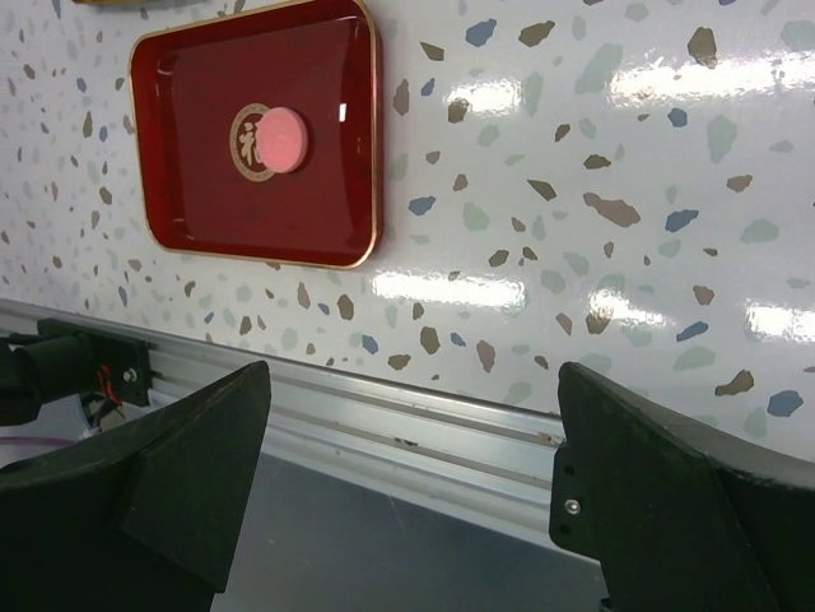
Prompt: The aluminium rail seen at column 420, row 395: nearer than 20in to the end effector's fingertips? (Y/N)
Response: Y.

